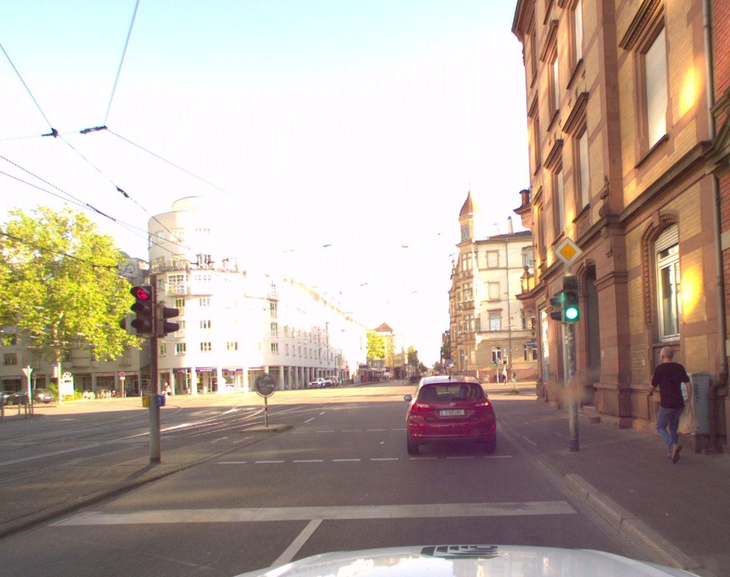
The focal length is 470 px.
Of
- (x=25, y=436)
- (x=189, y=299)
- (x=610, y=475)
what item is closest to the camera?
(x=610, y=475)

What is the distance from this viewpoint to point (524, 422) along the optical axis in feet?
40.3

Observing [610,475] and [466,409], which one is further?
[466,409]

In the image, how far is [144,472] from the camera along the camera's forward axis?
768 centimetres

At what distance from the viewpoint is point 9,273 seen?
65.2 metres

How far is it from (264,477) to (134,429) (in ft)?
33.0

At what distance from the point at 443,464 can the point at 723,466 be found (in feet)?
13.8

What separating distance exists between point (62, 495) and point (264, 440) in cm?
538

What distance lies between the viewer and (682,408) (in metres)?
6.08

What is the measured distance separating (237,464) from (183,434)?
556 cm

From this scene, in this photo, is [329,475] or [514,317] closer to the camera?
[329,475]

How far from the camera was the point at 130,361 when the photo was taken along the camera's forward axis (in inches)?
2835

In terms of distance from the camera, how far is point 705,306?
6826 millimetres

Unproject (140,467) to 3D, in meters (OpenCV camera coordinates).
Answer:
(-3.61, 2.96, 8.22)

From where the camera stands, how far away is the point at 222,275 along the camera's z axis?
6540cm

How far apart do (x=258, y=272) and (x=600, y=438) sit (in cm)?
6160

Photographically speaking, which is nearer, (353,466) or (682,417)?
(682,417)

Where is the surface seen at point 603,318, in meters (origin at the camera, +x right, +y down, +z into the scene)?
(5.83, 0.68, 10.67)

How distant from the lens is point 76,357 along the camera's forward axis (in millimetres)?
73284

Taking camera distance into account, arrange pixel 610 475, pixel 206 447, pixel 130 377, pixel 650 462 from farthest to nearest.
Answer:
pixel 130 377, pixel 206 447, pixel 650 462, pixel 610 475

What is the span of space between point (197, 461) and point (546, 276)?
12174mm

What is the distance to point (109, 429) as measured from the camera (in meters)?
16.1

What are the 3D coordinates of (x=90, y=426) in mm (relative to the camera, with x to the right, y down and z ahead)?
(-9142, 4819, 17616)
